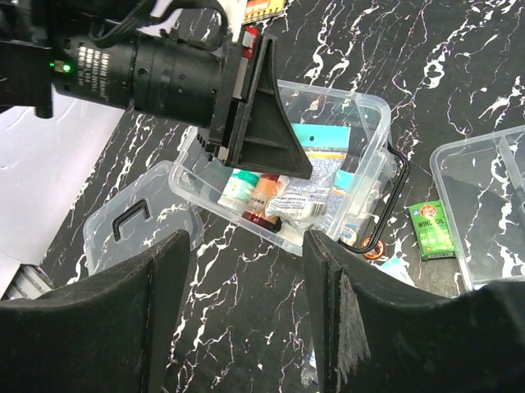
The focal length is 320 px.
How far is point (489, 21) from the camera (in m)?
0.40
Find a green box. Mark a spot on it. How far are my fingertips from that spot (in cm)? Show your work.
Where the fingertips would meet: pixel (245, 235), depth ≈ 14.9 cm
Green box: pixel (435, 241), depth ≈ 32.6 cm
Ahead = object depth - fingertip depth = 32.6 - 14.9 = 17.7 cm
Right of the fingertips ≈ 18.3 cm
Down from the fingertips ≈ 2.6 cm
Distance = sqrt(ahead^2 + right^2 + down^2) = sqrt(17.7^2 + 18.3^2 + 2.6^2) = 25.6 cm
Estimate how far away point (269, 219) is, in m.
0.40
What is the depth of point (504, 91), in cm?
36.7
